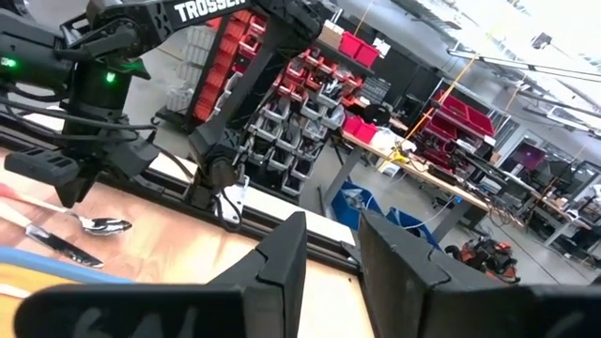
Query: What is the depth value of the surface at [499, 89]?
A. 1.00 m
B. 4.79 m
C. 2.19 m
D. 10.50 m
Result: B
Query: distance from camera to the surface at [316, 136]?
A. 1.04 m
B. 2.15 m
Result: B
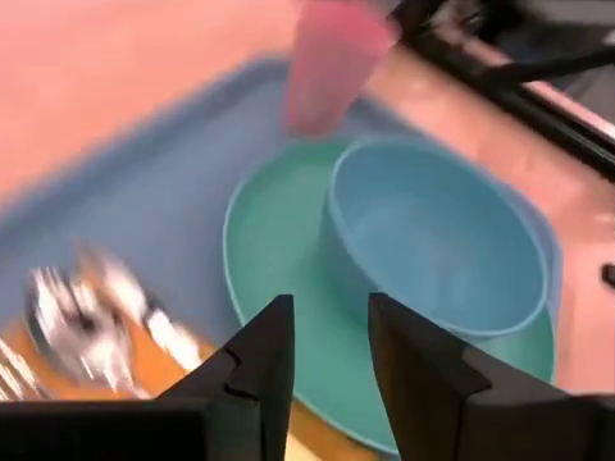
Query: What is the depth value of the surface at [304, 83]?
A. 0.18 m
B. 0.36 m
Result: B
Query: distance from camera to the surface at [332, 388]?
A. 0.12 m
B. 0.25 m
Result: B
